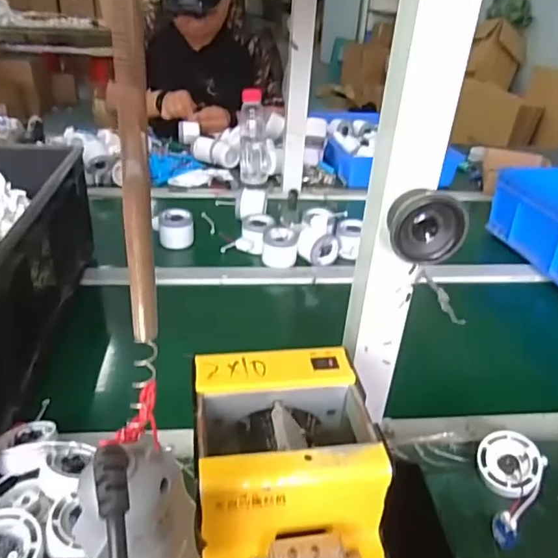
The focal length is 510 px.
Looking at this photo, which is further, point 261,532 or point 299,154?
point 299,154

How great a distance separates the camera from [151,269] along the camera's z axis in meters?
0.164

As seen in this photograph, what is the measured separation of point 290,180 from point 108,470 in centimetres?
96.6

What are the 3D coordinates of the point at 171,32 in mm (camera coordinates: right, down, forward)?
(-308, -703, 1472)

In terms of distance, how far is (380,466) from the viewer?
1.074ft

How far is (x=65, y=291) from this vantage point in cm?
70.8

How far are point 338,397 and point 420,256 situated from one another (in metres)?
0.130

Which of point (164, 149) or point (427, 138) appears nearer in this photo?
point (427, 138)

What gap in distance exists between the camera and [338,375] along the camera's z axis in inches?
15.64

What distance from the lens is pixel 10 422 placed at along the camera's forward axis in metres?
0.520

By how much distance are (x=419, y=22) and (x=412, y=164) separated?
91 millimetres

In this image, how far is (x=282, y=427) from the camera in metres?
0.365

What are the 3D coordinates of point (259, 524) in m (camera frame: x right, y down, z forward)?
(-0.013, 0.164, 0.341)

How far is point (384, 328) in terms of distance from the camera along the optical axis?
444mm

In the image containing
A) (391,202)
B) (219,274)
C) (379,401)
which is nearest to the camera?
(391,202)

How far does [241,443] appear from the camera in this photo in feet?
1.390

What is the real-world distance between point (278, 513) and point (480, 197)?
1003 mm

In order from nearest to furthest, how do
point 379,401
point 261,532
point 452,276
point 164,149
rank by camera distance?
1. point 261,532
2. point 379,401
3. point 452,276
4. point 164,149

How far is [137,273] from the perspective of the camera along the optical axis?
0.162 metres

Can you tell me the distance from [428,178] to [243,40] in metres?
1.297

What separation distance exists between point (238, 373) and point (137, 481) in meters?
0.208

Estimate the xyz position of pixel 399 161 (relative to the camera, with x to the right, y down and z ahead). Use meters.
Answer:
(0.086, -0.084, 0.368)

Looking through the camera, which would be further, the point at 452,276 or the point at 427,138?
the point at 452,276
